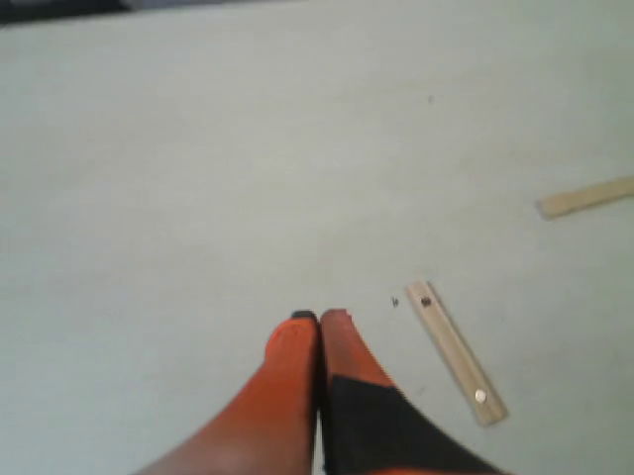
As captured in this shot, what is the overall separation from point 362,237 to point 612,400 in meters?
0.213

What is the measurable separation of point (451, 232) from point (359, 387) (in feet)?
1.143

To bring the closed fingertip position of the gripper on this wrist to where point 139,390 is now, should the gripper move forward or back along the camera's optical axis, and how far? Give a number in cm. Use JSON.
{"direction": "forward", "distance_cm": 22.0}

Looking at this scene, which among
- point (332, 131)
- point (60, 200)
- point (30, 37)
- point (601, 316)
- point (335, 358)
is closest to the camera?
point (335, 358)

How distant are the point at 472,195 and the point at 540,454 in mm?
206

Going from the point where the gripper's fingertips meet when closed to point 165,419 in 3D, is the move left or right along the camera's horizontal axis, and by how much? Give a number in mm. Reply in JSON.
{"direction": "left", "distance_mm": 102}

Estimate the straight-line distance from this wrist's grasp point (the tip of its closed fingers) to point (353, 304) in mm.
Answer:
261

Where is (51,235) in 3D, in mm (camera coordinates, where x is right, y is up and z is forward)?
(-214, -16, 398)

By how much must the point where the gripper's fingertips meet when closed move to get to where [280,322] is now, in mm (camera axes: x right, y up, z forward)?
(-28, -49, 248)

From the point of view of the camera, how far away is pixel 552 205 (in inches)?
16.67

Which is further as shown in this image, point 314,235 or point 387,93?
point 387,93

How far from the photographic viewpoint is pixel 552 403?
34.5cm

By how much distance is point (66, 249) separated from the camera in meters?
0.392

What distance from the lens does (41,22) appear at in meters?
0.549

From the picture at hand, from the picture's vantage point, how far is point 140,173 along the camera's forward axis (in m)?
0.433

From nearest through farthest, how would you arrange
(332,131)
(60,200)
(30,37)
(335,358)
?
(335,358), (60,200), (332,131), (30,37)

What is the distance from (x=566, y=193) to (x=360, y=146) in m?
0.185

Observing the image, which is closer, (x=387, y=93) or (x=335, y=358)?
(x=335, y=358)

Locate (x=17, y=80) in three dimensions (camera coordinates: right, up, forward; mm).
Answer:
(-294, 133, 487)

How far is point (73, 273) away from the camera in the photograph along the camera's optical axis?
0.382 m

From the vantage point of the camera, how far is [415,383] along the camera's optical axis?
1.142ft

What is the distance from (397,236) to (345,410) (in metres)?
0.340

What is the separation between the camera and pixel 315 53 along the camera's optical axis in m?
0.523

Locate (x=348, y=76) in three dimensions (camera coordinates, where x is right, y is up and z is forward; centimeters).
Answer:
(3.4, 14.4, 50.7)

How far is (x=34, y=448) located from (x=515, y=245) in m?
0.382

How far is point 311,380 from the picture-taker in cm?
8.8

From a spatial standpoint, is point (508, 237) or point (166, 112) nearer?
point (508, 237)
